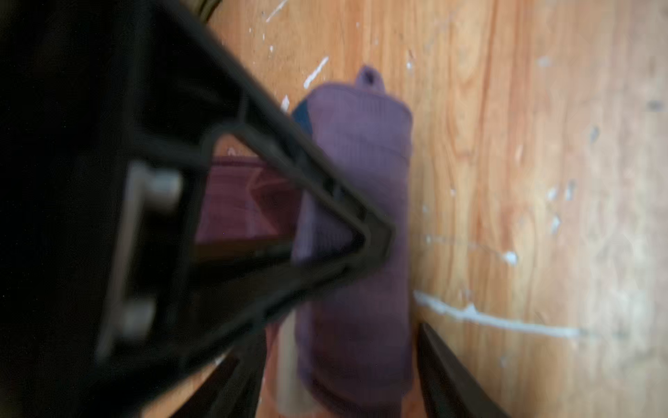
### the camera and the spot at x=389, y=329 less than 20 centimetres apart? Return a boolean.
true

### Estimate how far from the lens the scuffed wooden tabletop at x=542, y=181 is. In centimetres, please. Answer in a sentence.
The scuffed wooden tabletop at x=542, y=181 has a depth from the camera of 7.6 centimetres.

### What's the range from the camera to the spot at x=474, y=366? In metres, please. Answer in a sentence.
Relative to the camera, the spot at x=474, y=366 sits at a depth of 0.087 metres.

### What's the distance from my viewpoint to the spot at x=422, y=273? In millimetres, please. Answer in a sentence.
From where the picture was taken, the spot at x=422, y=273 is about 97 millimetres away.

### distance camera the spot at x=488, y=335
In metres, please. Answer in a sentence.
The distance from the camera to the spot at x=488, y=335 is 0.085 metres.

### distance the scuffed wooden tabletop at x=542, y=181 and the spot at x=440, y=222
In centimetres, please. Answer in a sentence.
The scuffed wooden tabletop at x=542, y=181 and the spot at x=440, y=222 are 3.4 centimetres apart.

